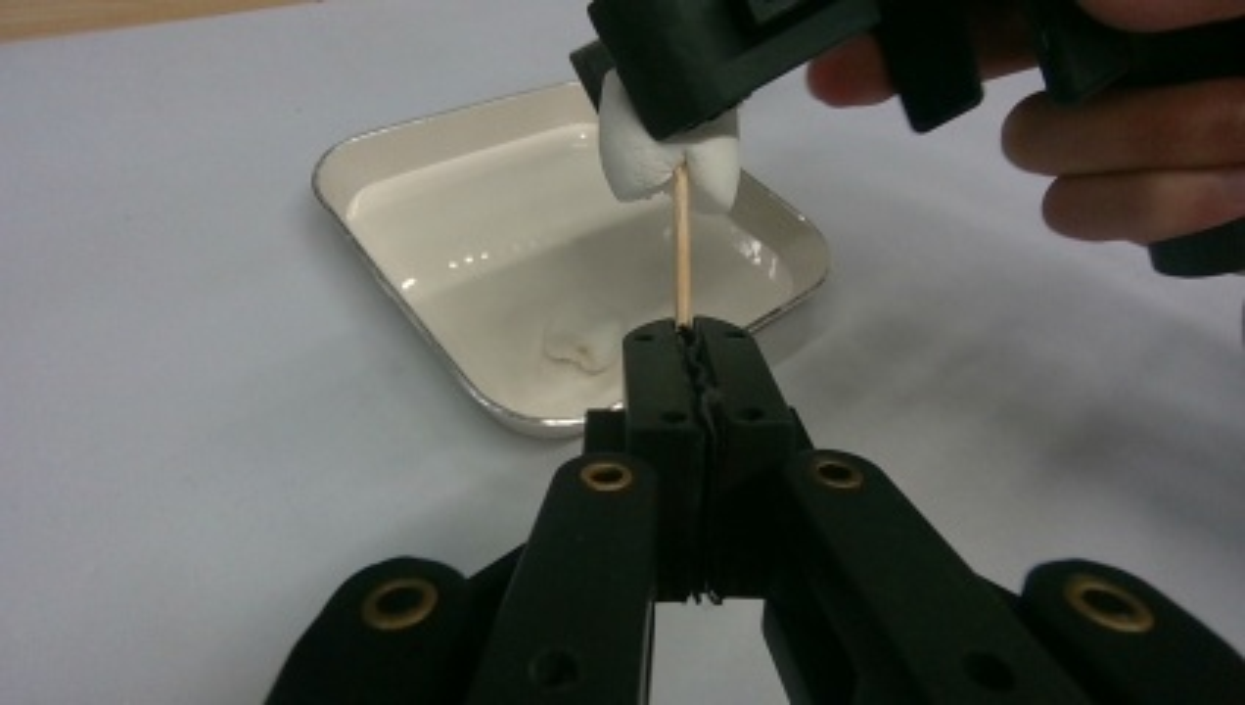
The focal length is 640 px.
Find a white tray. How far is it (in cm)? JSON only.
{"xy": [491, 227], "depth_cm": 24.4}
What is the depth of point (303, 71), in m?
0.292
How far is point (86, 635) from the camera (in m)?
0.141
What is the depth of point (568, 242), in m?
0.245
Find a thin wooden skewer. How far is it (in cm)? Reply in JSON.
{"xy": [679, 168], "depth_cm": 13.1}
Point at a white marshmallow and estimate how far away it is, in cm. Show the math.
Pixel: (641, 160)
Edge pixels: (601, 134), (738, 153)
Size in the image = √((738 - 601)² + (153 - 134)²) = 138 px
Physical size ≈ 2.9 cm
Distance = focal length × physical size / size in the image = 640 × 2.9 / 138 = 13.4 cm
